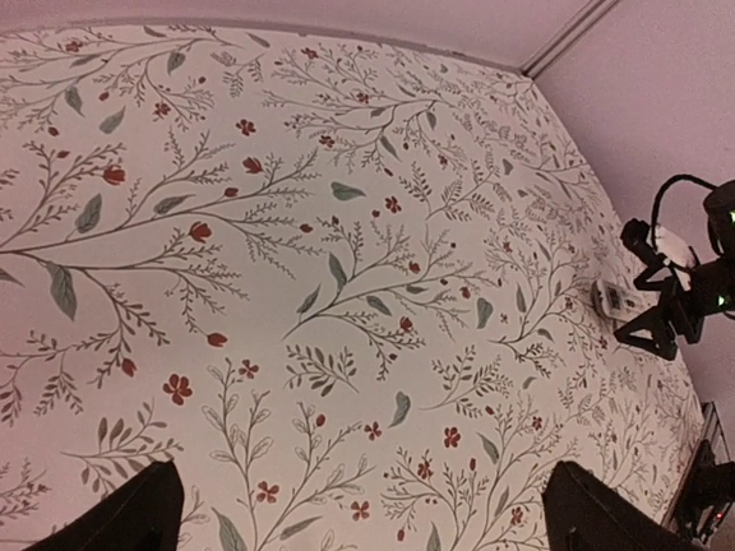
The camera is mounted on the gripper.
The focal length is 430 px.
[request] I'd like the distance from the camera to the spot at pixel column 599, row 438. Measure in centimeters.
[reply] 39.8 centimeters
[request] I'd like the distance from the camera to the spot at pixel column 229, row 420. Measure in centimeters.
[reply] 23.6 centimeters
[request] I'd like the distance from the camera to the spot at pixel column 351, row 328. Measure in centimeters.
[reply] 30.4 centimeters
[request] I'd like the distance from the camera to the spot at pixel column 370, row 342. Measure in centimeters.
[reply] 30.7 centimeters
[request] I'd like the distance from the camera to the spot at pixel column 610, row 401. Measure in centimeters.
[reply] 43.5 centimeters
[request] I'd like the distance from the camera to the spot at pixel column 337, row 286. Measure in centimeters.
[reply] 31.3 centimeters
